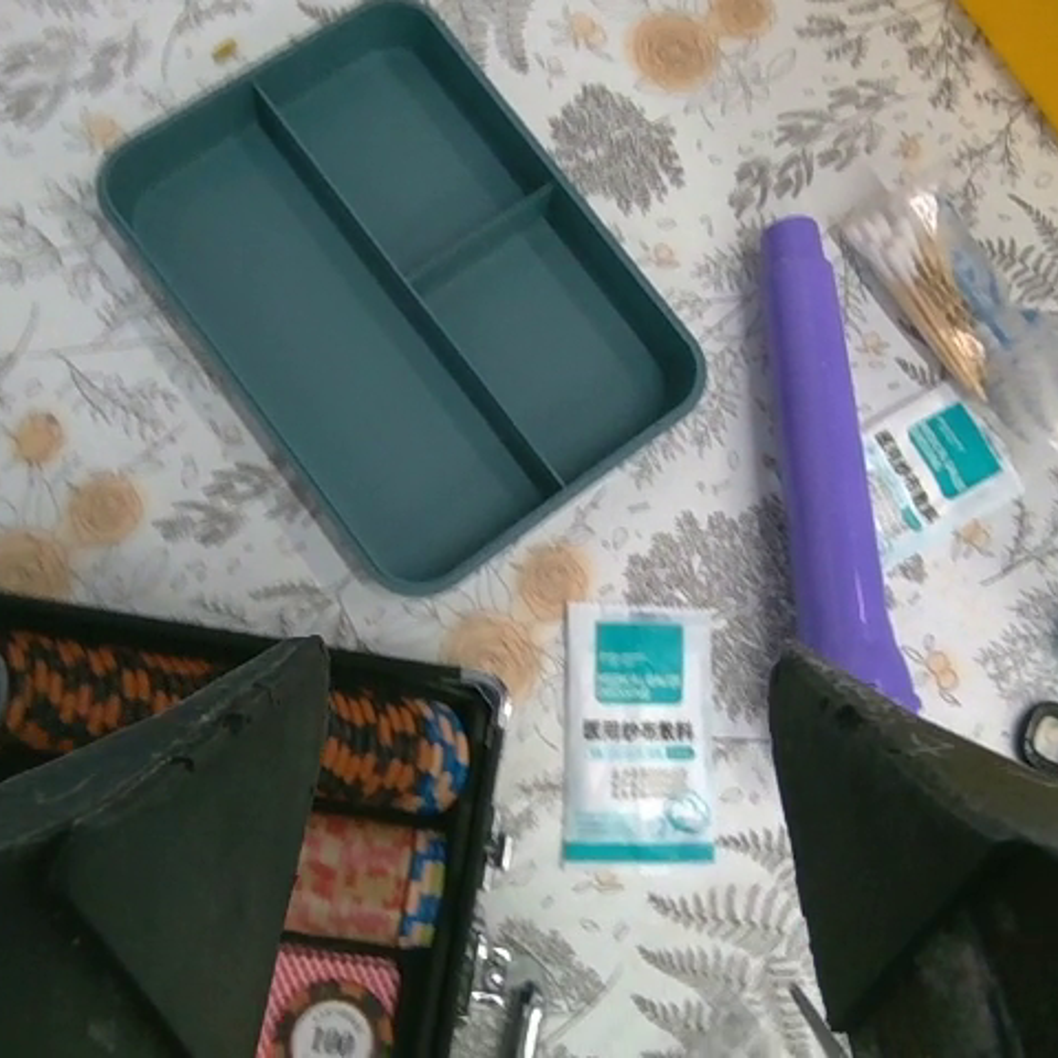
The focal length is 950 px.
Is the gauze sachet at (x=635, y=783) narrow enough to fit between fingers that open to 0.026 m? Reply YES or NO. NO
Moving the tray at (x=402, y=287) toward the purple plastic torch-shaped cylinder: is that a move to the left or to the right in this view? right
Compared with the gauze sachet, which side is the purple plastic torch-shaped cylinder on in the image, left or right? right
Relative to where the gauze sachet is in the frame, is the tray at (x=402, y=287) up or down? up
